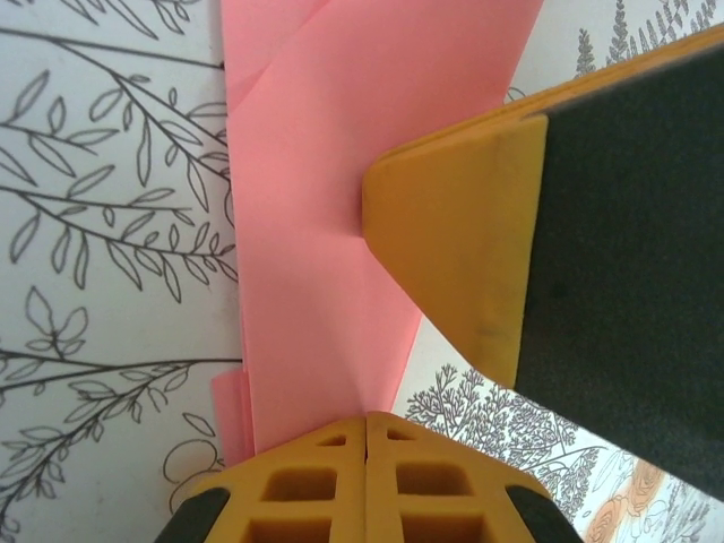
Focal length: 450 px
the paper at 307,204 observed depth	7.7cm
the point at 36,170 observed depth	5.6cm
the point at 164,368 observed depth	7.0cm
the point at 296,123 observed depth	7.3cm
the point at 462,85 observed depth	9.0cm
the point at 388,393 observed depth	9.6cm
